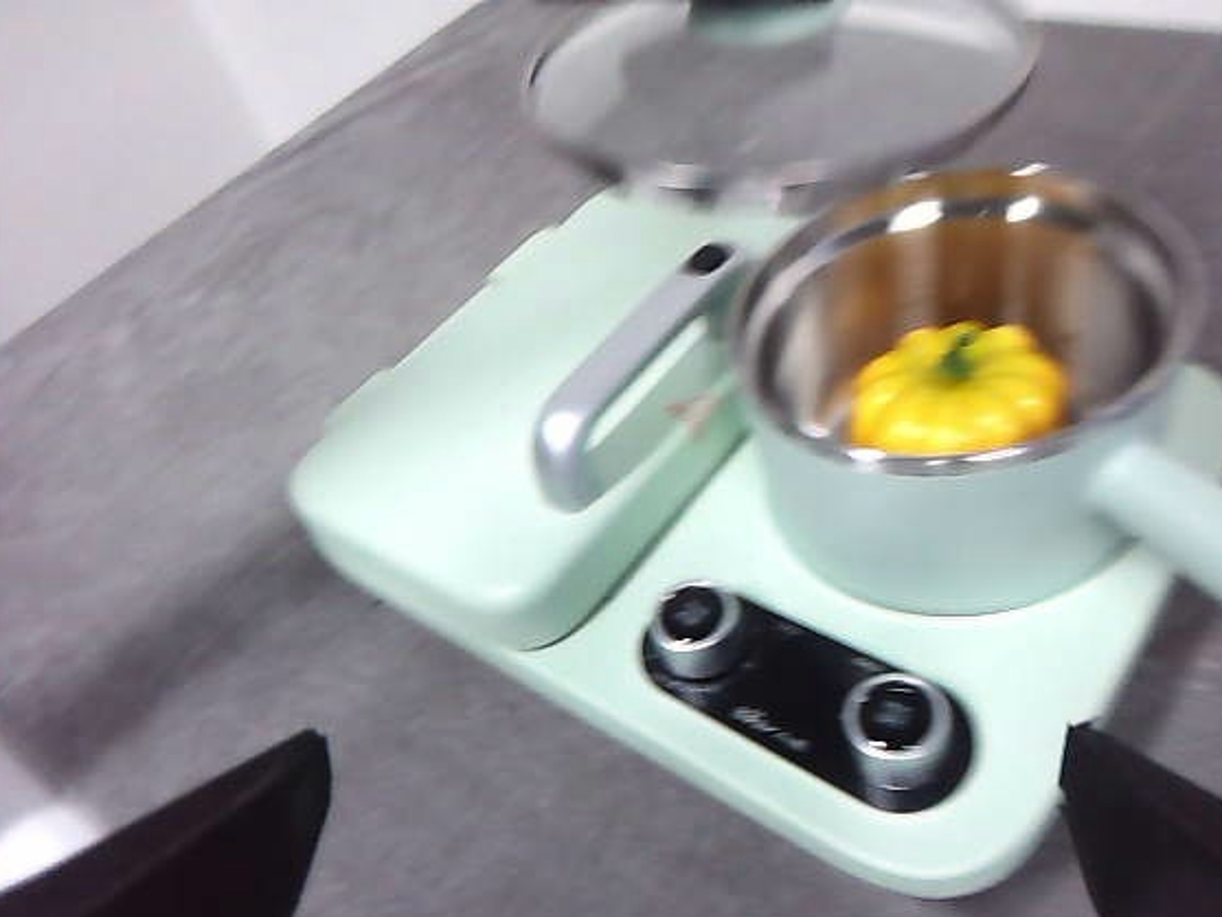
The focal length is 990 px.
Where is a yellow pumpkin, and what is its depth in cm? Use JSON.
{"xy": [959, 389], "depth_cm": 36.4}
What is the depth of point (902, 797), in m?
0.323
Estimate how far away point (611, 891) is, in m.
0.385
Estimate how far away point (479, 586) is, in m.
0.385
